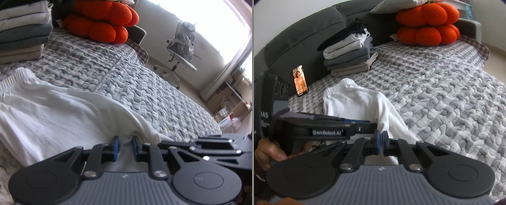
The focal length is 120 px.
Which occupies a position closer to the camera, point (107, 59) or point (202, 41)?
point (107, 59)

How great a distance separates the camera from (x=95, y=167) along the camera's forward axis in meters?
0.066

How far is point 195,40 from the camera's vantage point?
73.82 inches

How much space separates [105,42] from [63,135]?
51.7 cm

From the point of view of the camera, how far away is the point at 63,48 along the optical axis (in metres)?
0.327

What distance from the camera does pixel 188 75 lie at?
2.305 m

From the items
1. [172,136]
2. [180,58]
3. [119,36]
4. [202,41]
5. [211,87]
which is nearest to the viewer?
[172,136]

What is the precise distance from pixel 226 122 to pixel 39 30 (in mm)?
2319

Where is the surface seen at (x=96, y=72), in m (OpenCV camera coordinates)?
(-0.080, -0.081, 0.311)

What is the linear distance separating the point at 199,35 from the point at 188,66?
40.10 inches

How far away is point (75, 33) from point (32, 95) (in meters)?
0.446

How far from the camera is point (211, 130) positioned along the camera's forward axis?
375mm

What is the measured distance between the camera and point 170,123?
0.889 ft

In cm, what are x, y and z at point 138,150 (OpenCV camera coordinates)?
(1.1, 4.4, 10.5)

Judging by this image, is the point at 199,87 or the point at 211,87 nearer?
the point at 211,87

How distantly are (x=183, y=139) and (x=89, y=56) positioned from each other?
0.364 metres

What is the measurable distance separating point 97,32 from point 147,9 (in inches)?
77.95

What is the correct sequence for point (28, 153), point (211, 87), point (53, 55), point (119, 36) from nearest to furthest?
point (28, 153) < point (53, 55) < point (119, 36) < point (211, 87)

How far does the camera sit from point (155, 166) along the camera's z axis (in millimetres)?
66

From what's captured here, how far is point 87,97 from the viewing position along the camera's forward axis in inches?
7.67

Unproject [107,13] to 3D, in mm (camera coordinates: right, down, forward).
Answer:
(-84, -417, 439)

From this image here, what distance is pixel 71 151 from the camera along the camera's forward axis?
0.278 ft

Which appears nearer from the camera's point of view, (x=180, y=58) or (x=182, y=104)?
(x=182, y=104)
